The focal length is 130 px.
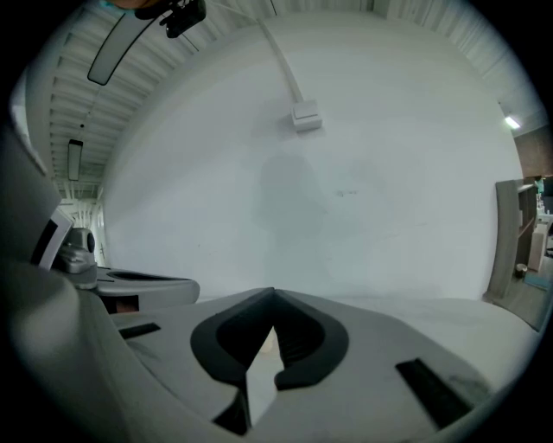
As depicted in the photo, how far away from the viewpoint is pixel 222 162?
439 mm

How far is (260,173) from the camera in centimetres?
40.4

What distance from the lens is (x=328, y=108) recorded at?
325 mm

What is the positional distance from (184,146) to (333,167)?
2.133 feet

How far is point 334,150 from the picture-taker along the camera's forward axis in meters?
0.336

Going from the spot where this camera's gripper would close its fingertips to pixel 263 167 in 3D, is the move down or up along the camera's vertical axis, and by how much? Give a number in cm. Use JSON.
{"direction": "up", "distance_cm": 22.3}

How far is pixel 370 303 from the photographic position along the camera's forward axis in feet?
0.924

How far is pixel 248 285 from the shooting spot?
1.449 feet

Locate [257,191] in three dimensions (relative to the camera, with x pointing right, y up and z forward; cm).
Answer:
(-5.7, 9.2, 41.0)

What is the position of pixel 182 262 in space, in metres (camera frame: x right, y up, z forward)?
(-0.444, -0.203, 0.526)

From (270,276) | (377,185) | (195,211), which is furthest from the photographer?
(195,211)

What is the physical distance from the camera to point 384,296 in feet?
0.979

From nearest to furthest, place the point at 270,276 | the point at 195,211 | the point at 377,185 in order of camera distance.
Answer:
1. the point at 377,185
2. the point at 270,276
3. the point at 195,211

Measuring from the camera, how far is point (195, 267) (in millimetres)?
505

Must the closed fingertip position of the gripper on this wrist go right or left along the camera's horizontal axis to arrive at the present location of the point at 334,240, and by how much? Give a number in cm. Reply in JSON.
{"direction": "right", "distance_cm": 17.9}

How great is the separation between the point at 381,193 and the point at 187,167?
0.734m

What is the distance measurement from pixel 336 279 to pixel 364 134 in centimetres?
45.0

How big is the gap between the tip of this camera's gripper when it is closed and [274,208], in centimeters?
30.6

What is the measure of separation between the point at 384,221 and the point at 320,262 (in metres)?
0.225

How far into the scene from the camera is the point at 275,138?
0.382 meters

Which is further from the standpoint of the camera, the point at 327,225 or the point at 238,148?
the point at 238,148

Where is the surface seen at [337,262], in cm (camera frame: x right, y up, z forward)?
(18.4, -12.6, 35.4)

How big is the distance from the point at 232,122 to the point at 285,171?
30.6 centimetres

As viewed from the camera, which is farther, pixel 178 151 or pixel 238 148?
pixel 178 151

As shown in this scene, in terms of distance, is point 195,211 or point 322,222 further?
point 195,211

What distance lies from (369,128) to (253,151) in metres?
0.382

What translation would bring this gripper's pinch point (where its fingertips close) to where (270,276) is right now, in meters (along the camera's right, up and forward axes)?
(-0.012, -0.138, 0.312)
